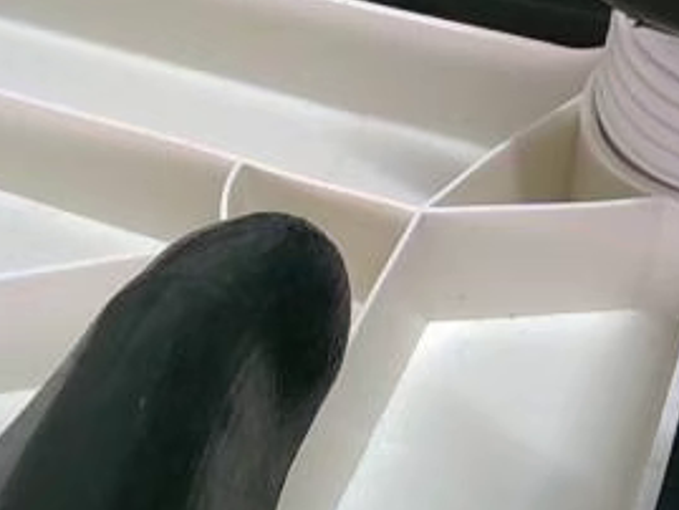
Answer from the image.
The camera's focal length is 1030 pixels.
Q1. closer to camera: the spot at pixel (485,503) or the spot at pixel (483,94)?
A1. The spot at pixel (485,503).

Q2. I'd like the distance from the camera to the spot at pixel (180,132). Measure in inches.
A2. 9.1 in.

Q3. So how far away from us is the spot at pixel (140,432) in this picture, in inches?
A3. 2.6 in.

Q4. So how far is the spot at pixel (483,94) from the spot at pixel (140,432), in inches?
A4. 6.3 in.

Q5. What's the distance from my viewpoint to the spot at pixel (180,167), in inches?
A5. 7.7 in.

Q6. Checking: how far is the spot at pixel (248,195) from the spot at pixel (485,503), in inches?
A6. 2.8 in.

